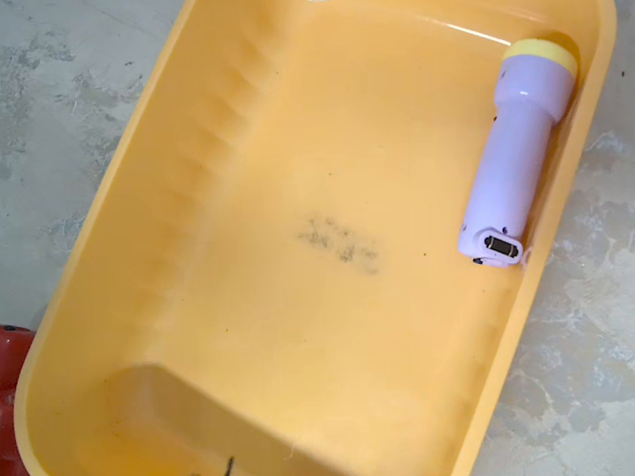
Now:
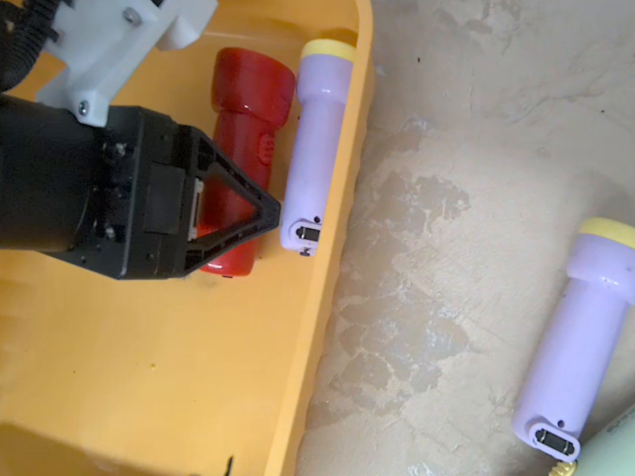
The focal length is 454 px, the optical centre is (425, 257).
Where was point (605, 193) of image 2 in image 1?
out of view
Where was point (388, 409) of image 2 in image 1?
[541, 440]
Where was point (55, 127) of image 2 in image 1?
moved
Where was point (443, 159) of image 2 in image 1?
out of view
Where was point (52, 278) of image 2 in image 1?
[213, 233]
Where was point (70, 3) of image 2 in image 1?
moved
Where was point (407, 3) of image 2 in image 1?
[617, 9]
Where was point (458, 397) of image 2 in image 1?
[621, 446]
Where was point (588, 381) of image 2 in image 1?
out of view
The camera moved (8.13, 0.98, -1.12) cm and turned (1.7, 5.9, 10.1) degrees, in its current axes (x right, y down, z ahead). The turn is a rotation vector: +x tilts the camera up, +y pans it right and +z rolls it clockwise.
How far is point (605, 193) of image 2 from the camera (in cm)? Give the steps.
Match in image 1: out of view, so can't triangulate
Depth ~ 28.9 cm
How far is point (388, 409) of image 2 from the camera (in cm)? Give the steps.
Match in image 1: (541, 440)
Lens distortion: small, but non-square pixels can throw off triangulation
Depth ~ 28.2 cm
